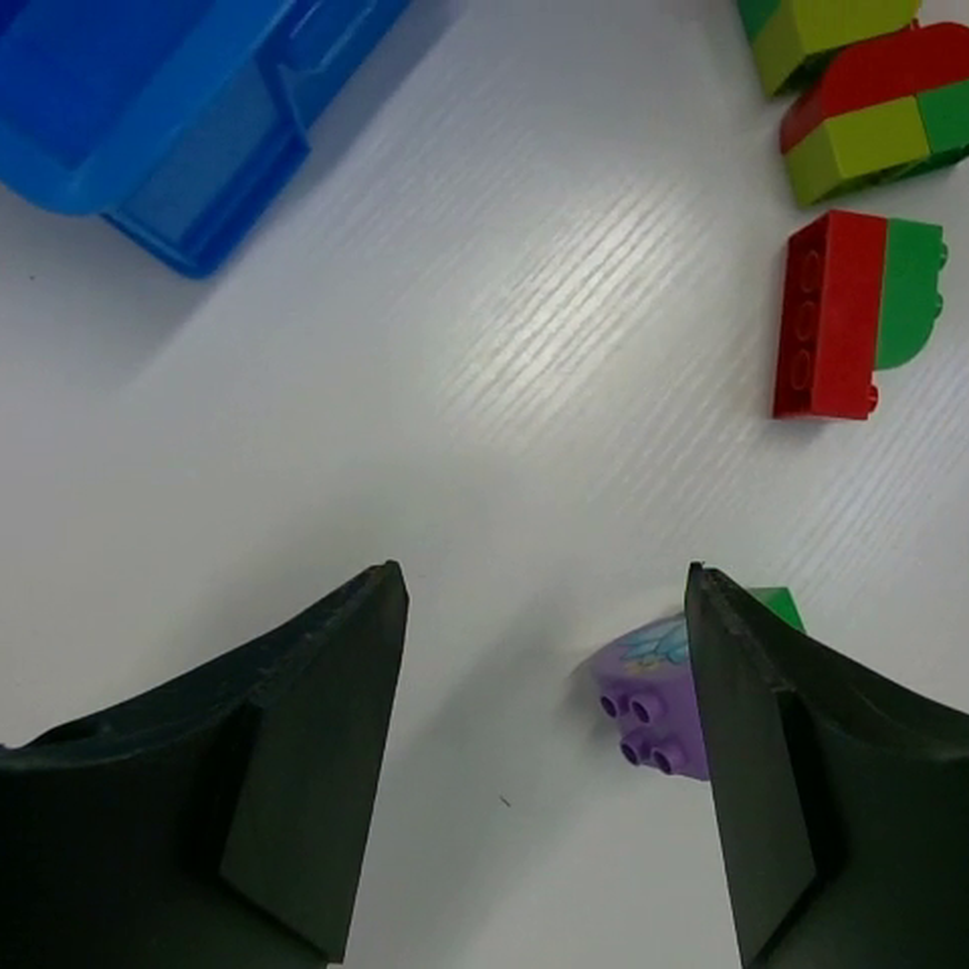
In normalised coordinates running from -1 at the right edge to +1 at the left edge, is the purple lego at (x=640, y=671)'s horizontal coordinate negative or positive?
Negative.

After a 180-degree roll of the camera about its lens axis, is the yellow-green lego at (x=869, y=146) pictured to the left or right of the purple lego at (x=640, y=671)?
Left.

